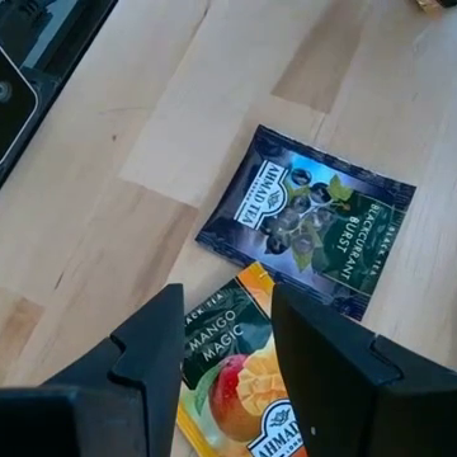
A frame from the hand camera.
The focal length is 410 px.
Prompt: how far ahead along the gripper direction is the crinkled dark blackcurrant sachet at (309,216)
Response: Looks like 7 cm.

Prompt: Q: lateral offset of the crinkled dark blackcurrant sachet at (309,216) from the end effector's fingertips.
Response: From here, 4 cm right.

